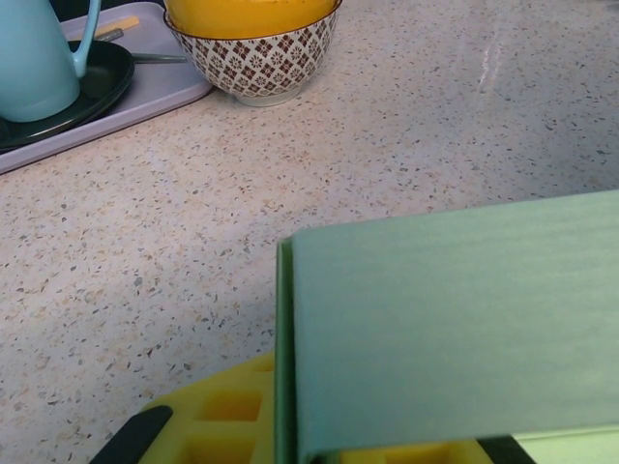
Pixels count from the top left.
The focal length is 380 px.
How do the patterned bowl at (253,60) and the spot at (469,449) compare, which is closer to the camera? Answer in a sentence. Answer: The spot at (469,449) is the nearer one.
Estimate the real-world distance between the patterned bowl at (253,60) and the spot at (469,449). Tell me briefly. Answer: Looks like 21.7 cm.
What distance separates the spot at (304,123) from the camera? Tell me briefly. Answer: 25.5 cm or so.
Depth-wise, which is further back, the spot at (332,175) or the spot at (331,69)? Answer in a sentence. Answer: The farther one is the spot at (331,69).
